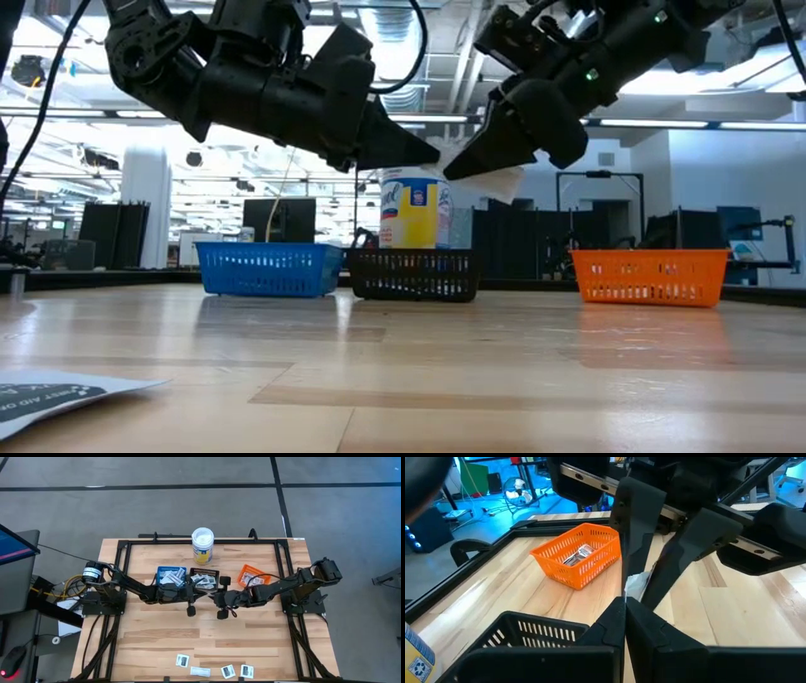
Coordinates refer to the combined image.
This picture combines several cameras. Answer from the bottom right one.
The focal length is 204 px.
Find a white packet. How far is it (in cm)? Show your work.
Location: (632, 590)
Edge pixels: (627, 579), (646, 586)
Size in pixels = √((646 − 627)² + (586 − 579)²) = 20 px
Physical size ≈ 1.3 cm
Depth = focal length × physical size ÷ size in pixels = 204 × 1.3 ÷ 20 = 13.3 cm
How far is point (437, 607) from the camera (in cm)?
35.8
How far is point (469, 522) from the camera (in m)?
3.75
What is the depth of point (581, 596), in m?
0.34
